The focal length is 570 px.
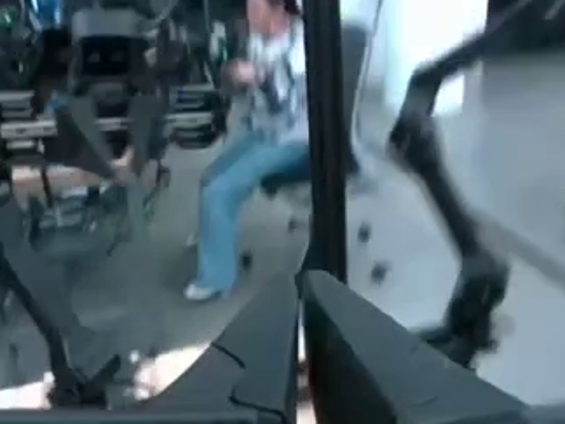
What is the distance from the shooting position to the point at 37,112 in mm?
429

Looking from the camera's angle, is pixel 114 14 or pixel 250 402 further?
pixel 114 14

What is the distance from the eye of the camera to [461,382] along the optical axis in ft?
0.216

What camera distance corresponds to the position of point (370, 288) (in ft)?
8.507

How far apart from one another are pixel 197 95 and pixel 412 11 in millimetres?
3269

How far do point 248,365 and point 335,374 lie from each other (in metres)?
0.017

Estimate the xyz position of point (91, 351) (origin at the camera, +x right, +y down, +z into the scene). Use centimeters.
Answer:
(-25.4, 18.5, 73.4)

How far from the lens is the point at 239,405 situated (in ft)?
0.193

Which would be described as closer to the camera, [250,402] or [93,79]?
[250,402]

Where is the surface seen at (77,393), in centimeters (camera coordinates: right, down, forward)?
(-27.1, 23.9, 73.1)

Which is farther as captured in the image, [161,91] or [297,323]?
[161,91]

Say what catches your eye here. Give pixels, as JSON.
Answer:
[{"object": "seated person", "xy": [248, 142]}]

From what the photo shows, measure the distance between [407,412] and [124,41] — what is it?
0.447 metres

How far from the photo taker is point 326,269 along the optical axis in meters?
0.779

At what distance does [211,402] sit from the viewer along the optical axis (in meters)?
0.060

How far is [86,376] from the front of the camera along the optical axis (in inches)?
28.57

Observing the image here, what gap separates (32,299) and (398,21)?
10.573ft

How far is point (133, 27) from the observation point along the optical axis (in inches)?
17.78
